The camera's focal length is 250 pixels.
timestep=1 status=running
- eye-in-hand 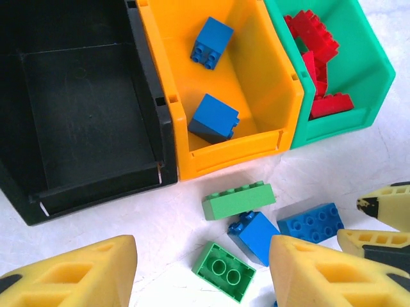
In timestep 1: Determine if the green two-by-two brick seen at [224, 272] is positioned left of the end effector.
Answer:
No
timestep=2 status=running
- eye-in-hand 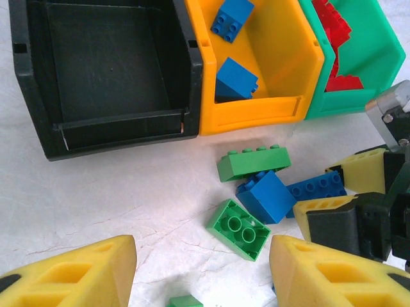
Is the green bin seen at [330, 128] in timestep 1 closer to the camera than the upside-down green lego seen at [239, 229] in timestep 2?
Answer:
No
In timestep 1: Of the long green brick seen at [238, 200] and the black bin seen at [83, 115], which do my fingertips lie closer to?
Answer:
The long green brick
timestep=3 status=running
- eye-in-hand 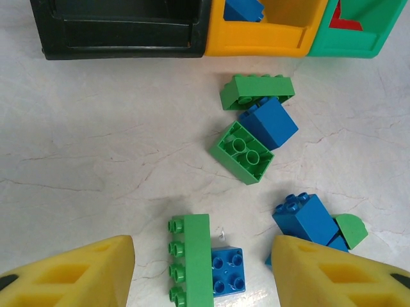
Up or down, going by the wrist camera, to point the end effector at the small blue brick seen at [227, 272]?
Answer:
Down
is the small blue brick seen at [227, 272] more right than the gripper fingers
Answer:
Yes
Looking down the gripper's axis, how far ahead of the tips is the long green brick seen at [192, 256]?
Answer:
0.053 m
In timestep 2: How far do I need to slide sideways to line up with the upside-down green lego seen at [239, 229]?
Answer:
Right 0.032 m
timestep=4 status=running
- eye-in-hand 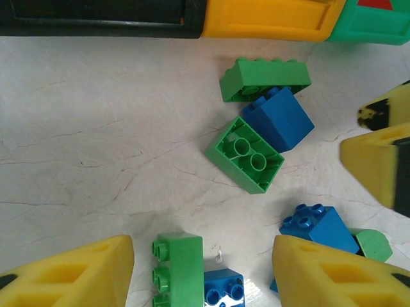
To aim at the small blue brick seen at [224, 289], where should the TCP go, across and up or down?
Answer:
Right 0.013 m / down 0.069 m
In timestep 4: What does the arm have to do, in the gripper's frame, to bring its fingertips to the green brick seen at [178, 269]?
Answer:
Left 0.013 m / down 0.041 m / forward 0.025 m
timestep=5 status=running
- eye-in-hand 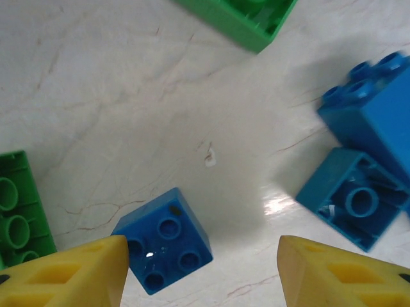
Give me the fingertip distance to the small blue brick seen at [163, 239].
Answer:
0.017 m
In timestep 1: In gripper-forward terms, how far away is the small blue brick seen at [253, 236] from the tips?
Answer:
0.103 m
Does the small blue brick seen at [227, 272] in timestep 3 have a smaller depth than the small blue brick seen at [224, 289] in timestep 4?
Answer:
No
